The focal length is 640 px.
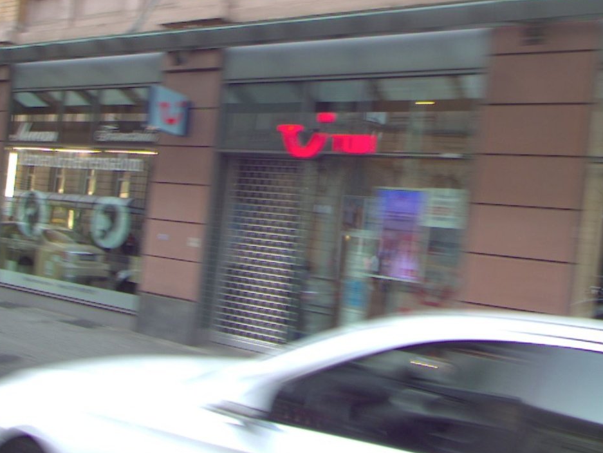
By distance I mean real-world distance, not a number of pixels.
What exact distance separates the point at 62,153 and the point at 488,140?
21.3 feet

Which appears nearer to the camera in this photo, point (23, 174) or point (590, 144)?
point (590, 144)

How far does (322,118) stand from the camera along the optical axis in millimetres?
7785

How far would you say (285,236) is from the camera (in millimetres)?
9007

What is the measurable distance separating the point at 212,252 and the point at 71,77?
12.5 ft

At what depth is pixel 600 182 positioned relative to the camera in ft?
21.2

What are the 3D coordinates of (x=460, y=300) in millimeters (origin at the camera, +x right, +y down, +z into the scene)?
(1626, 734, 6499)

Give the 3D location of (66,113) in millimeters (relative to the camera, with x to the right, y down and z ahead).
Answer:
(-3650, -1672, 9921)

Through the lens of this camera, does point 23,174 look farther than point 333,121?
Yes

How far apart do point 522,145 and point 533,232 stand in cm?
84

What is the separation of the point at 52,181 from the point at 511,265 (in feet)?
38.9

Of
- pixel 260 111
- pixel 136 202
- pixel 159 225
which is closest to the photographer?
pixel 260 111

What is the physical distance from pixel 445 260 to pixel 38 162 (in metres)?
6.68

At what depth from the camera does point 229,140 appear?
26.9 ft

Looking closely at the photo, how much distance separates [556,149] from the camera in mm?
6156

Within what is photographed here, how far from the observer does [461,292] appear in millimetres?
6477

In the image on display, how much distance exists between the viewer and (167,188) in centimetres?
861

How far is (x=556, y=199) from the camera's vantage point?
6.09m

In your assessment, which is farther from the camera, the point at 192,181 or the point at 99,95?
the point at 99,95

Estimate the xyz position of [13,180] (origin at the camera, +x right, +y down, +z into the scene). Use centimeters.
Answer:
(-483, -74, 1062)

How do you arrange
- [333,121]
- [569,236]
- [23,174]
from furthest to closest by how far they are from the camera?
[23,174]
[333,121]
[569,236]

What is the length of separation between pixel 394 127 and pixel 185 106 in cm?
297

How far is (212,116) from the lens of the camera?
8307mm
